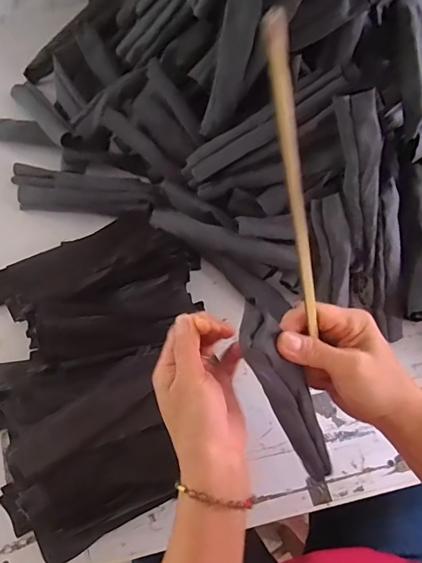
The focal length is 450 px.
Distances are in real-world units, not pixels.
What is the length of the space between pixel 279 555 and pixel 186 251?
782 millimetres

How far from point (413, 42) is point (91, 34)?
0.419m

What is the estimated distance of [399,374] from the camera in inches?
14.12

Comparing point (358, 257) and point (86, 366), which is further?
point (358, 257)

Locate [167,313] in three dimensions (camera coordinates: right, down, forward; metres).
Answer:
(-0.054, 0.043, 0.551)

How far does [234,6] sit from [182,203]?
204 mm

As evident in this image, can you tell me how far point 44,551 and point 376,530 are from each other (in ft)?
1.300

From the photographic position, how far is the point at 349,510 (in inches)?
21.39

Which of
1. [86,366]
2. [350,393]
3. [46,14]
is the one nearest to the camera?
[350,393]

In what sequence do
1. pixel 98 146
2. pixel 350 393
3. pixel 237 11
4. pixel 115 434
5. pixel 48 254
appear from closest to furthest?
pixel 350 393 < pixel 115 434 < pixel 237 11 < pixel 48 254 < pixel 98 146

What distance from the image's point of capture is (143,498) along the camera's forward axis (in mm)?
450

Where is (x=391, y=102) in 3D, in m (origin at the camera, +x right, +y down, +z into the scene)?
(0.191, -0.182, 0.548)

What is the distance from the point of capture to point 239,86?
22.62 inches

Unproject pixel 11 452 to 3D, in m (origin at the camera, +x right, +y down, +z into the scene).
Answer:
(-0.204, 0.175, 0.425)

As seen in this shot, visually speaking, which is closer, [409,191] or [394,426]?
[394,426]

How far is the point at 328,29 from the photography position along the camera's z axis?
55.4 cm

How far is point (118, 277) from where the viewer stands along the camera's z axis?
1.747ft

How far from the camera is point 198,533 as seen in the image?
12.40 inches

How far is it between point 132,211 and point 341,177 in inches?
10.60

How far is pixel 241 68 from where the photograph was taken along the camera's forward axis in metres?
0.565

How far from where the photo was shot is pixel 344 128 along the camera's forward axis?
20.38 inches

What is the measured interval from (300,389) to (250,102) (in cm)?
36.1

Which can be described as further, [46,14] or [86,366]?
[46,14]
